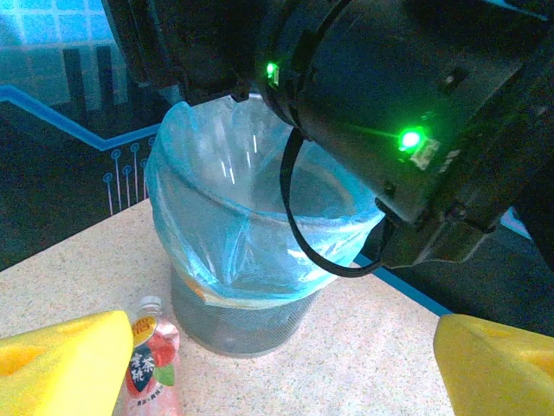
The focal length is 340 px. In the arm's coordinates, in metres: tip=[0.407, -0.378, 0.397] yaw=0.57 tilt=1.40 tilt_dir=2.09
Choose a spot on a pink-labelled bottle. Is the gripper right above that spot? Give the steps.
Pink-labelled bottle: pixel (151, 387)
Where the gripper would land: below the picture
Offset right in the picture: about -0.063 m
Offset up in the picture: about 0.115 m
Picture right, in the arm's axes = (cos(yaw), sin(yaw)) = (cos(0.57), sin(0.57)) = (0.842, 0.540)
Picture up, in the arm's axes = (-sin(yaw), cos(yaw)) = (-0.540, 0.842)
Move = offset right * picture right + offset up * picture up = -0.063 * (0.842, 0.540) + 0.115 * (-0.540, 0.842) = (-0.115, 0.063) m
New position = tip + move = (0.407, -0.378) + (-0.115, 0.063) = (0.292, -0.315) m
Length of the move = sqrt((-0.115)^2 + 0.063^2) = 0.131 m
Lined up (within 0.02 m)? 0.131 >= 0.02, so no
